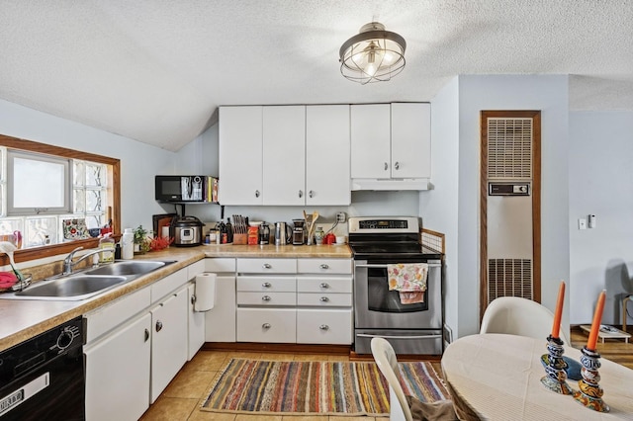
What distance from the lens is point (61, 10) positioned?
1.39 meters

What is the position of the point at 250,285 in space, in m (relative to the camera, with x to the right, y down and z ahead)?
(-0.59, 0.67, 2.56)

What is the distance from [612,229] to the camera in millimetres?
2996

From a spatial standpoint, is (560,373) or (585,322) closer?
(560,373)

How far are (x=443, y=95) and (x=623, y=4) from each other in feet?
3.71

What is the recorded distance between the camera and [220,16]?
1.50 m

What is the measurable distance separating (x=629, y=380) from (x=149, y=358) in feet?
7.53

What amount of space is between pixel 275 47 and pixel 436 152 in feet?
5.45

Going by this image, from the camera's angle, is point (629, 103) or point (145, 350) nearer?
point (145, 350)

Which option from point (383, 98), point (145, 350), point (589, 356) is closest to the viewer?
point (589, 356)

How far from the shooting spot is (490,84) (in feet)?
7.14

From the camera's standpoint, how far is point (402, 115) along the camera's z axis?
279 centimetres

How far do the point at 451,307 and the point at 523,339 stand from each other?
967 millimetres

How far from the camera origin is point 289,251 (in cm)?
264

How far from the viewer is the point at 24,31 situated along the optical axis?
4.57 feet

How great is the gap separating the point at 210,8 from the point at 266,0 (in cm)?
30

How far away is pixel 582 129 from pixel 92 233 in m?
4.68

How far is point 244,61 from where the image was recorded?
1986mm

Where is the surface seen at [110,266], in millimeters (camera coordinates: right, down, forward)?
(-1513, 410, 2109)

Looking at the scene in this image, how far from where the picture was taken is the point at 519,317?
1.63m

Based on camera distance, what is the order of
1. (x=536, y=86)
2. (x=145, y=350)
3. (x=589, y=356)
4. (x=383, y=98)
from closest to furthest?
(x=589, y=356), (x=145, y=350), (x=536, y=86), (x=383, y=98)

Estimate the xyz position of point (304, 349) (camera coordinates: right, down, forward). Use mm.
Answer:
(-110, 1233, 2551)

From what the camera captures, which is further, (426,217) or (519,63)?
(426,217)
